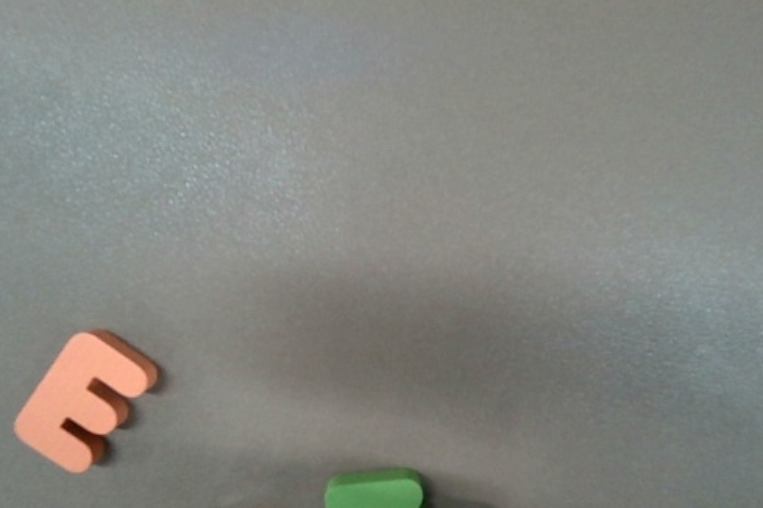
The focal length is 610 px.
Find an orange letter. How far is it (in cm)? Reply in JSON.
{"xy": [75, 407], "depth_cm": 14.1}
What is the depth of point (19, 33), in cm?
13.5
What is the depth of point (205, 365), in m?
0.149
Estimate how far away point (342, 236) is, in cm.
14.6
